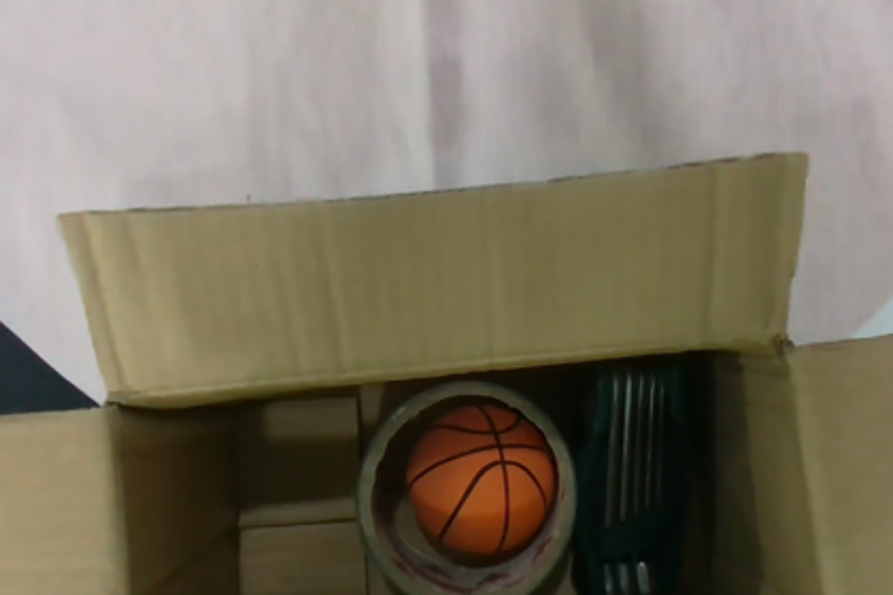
**Question:** Planning a pinch grasp: is the small orange basketball @ 481,477 narrower than the 4 centimeters finger gap? Write 1 for yes and 0 for no.
**Answer:** 0

**Question:** Work out whether the small orange basketball @ 481,477 or the box @ 422,275 is the more distant one.
**Answer:** The small orange basketball

